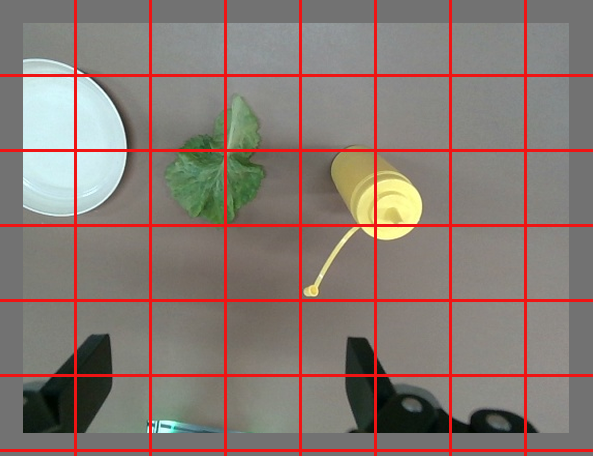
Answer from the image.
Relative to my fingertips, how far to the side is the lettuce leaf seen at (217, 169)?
1.5 inches to the left

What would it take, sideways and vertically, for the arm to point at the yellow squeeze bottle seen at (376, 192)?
4.8 inches to the right / 1.7 inches up

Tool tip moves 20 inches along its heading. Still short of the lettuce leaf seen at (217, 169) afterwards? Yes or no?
no

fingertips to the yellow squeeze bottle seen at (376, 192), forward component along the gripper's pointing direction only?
8.3 inches

